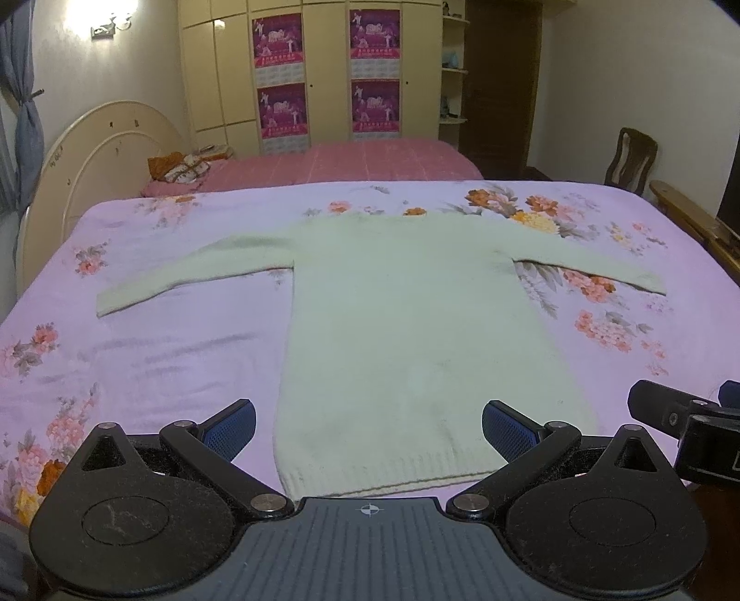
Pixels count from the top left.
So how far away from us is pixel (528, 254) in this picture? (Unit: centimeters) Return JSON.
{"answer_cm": 58.7}
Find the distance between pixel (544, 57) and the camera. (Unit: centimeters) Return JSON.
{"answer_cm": 246.4}
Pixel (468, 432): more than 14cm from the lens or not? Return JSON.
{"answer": true}
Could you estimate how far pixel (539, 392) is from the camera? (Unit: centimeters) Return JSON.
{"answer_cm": 37.1}
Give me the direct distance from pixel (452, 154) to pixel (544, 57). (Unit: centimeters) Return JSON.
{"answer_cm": 217.2}
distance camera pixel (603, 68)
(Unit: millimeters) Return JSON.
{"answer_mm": 1812}
